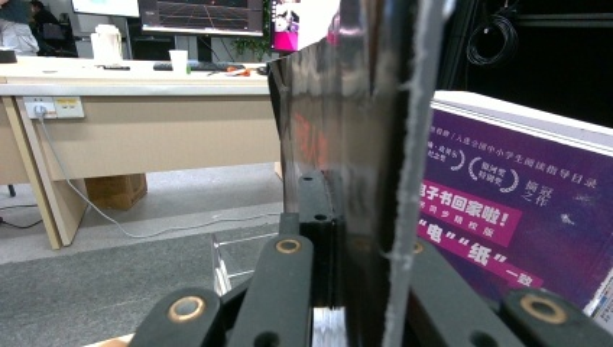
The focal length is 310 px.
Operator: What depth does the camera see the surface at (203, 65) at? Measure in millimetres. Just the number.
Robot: 1526
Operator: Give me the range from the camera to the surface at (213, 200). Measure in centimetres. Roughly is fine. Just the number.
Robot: 186
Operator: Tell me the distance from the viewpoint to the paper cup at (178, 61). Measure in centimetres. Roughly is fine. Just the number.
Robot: 135
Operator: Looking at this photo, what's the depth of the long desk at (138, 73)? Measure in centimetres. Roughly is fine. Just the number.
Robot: 131
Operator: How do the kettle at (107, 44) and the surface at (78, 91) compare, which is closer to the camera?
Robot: surface at (78, 91)
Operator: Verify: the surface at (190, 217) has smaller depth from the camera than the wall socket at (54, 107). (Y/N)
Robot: N
